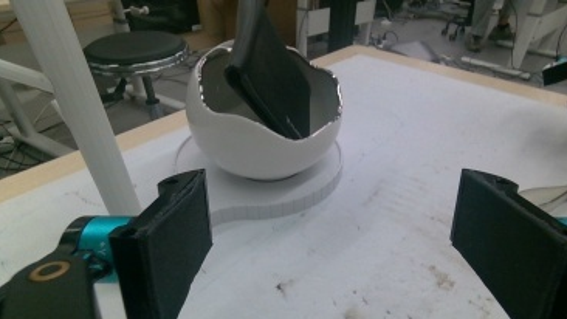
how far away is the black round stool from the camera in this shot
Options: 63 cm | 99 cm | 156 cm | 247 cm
99 cm
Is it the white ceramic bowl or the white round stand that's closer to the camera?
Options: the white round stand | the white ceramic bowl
the white ceramic bowl
